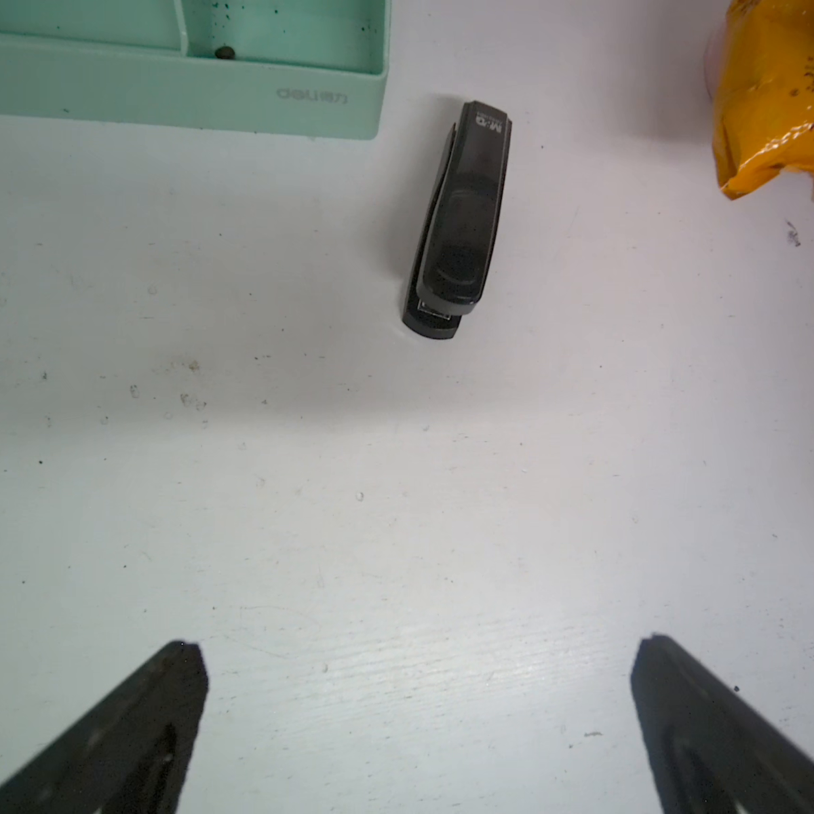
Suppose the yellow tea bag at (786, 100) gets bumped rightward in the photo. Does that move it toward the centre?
no
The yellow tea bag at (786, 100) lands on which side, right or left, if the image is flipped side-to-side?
left
